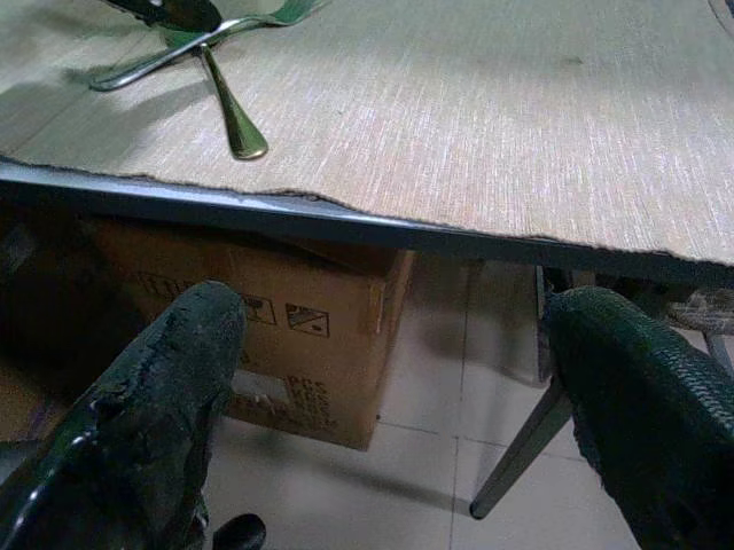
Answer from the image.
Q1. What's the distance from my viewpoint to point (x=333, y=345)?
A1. 57.2 cm.

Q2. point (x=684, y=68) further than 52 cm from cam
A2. Nope.

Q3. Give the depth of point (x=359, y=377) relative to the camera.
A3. 61.8 cm.

